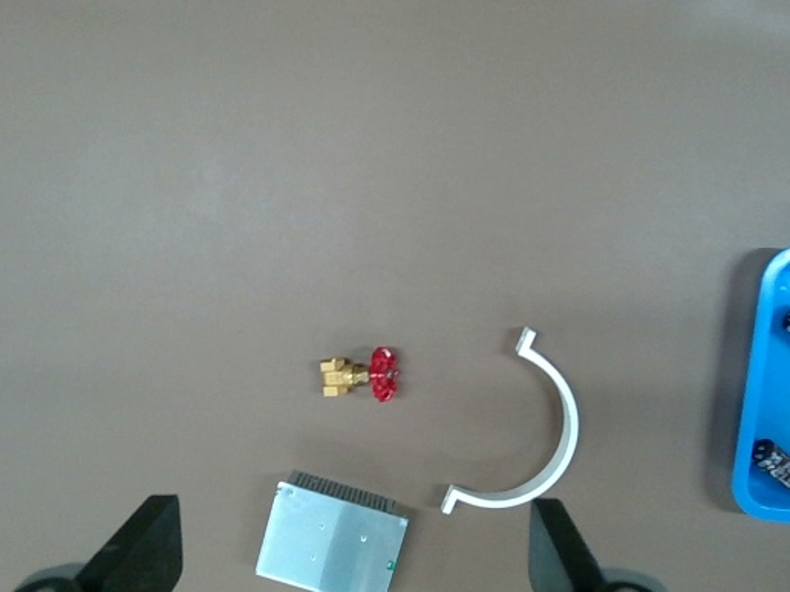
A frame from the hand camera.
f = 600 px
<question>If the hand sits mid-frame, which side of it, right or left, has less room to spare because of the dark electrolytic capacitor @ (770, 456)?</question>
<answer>Right.</answer>
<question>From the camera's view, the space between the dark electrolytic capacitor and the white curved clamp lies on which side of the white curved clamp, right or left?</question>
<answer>Right.</answer>
